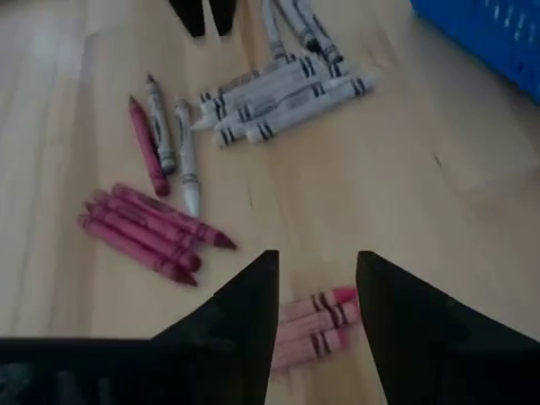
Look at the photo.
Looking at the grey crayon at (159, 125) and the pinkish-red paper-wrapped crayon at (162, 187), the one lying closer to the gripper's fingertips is the pinkish-red paper-wrapped crayon.
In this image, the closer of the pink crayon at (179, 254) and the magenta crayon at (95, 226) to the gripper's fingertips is the pink crayon.
